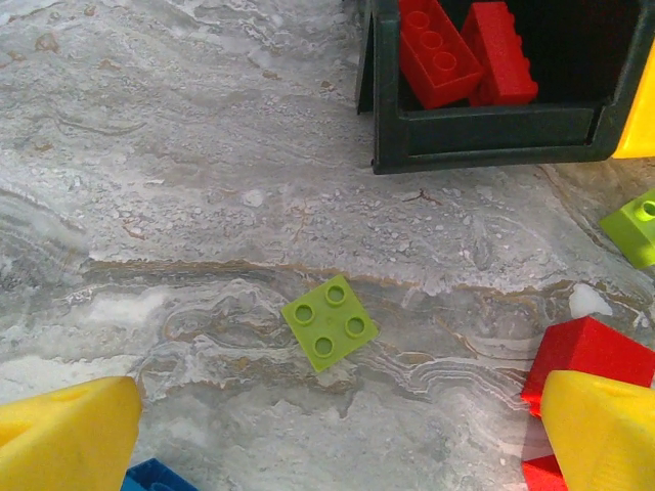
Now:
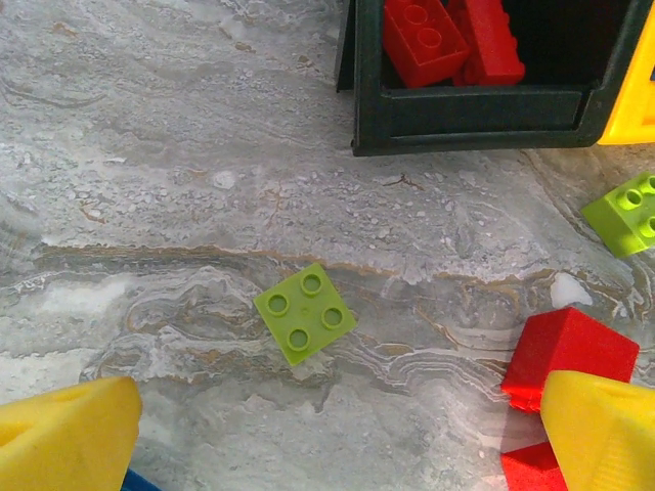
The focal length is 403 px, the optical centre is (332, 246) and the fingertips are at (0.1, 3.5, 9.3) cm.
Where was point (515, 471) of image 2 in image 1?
[536, 478]
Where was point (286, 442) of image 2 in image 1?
[312, 445]
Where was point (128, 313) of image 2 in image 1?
[166, 323]
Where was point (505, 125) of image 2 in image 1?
[519, 142]
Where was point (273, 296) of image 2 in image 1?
[300, 306]
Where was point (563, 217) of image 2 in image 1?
[581, 229]
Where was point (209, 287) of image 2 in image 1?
[239, 299]
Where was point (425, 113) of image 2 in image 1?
[441, 132]
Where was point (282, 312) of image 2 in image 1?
[307, 321]
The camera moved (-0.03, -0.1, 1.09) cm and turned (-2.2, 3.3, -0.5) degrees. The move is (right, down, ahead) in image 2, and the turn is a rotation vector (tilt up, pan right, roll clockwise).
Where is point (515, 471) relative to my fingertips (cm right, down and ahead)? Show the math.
In image 1: (536, 478)
Lens distortion: small
Corrected for the turn = (536, 478) rotated by (2.2, -3.3, 0.5) degrees = (502, 454)
Parallax in y = 454 - 471 = -17 px
Pixels from centre = 454 - 246 = 208 px
Depth = (focal length * move down - pixels from centre * move ahead) / parallax = (403 * (-0.1) - 208 * 1.09) / (-17) = (-40.3 - 226.72) / (-17) = -267.02 / (-17) = 15.7 cm
Right of the camera: about 7.2 cm
Down from the camera: about 8.9 cm
From the fingertips = (right, down, depth) - fingertips = (7.2, 8.9, 15.7) - (0.1, 3.5, 9.3) = (7.1, 5.4, 6.4) cm
Would closing now pinch that exact spot? no
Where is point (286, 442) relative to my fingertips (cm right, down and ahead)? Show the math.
In image 1: (312, 445)
Lens distortion: small
Corrected for the turn = (312, 445) rotated by (2.2, -3.3, 0.5) degrees = (288, 427)
Parallax in y = 427 - 442 = -15 px
Pixels from centre = 427 - 246 = 181 px
Depth = (focal length * move down - pixels from centre * move ahead) / parallax = (403 * (-0.1) - 181 * 1.09) / (-15) = (-40.3 - 197.29) / (-15) = -237.59 / (-15) = 15.8 cm
Right of the camera = (x - centre x) * depth / focal length = (286 - 332) * 15.8 / 403 = -1.8 cm
Down from the camera = (y - centre y) * depth / focal length = (442 - 246) * 15.8 / 403 = 7.7 cm
From the fingertips = (right, down, depth) - fingertips = (-1.8, 7.7, 15.8) - (0.1, 3.5, 9.3) = (-1.9, 4.2, 6.5) cm
Would closing now pinch that exact spot? no
